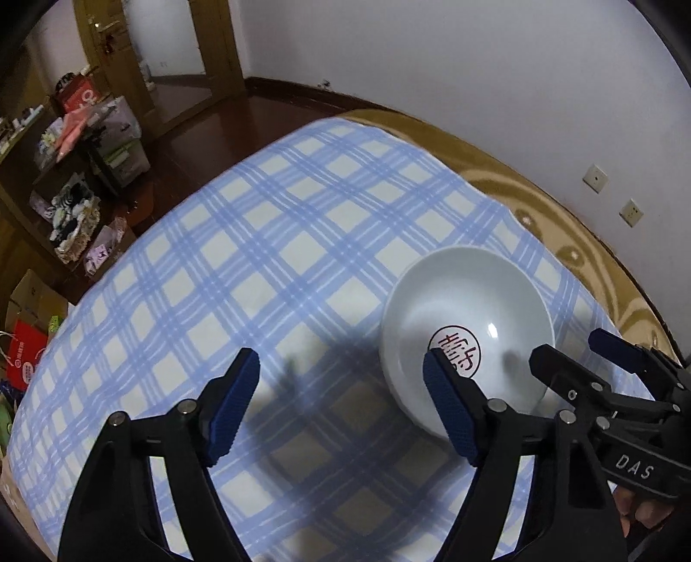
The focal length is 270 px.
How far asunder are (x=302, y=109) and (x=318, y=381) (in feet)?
5.070

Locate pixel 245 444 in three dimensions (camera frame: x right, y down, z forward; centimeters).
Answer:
(-6.5, 10.9, 14.6)

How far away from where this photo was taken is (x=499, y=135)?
0.768 m

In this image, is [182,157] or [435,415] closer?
[435,415]

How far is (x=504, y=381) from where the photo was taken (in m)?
0.150

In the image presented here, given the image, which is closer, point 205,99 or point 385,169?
point 385,169

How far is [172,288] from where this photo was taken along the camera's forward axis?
20.3 cm

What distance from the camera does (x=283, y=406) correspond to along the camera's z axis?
16.2cm

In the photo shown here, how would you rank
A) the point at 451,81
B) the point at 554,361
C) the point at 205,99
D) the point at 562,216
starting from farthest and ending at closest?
the point at 205,99
the point at 451,81
the point at 562,216
the point at 554,361

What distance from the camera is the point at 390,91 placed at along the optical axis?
0.956m

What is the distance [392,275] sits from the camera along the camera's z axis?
7.78 inches

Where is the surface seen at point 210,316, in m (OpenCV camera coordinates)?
(-0.104, 0.028, 0.193)

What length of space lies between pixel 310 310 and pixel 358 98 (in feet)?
4.252

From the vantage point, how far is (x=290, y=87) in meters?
1.284

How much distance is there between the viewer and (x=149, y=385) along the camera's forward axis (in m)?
0.168

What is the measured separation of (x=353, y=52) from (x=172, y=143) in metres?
1.122

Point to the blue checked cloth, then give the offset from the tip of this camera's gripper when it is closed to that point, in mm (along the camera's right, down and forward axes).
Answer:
(259, 259), offset (-67, -53, 80)
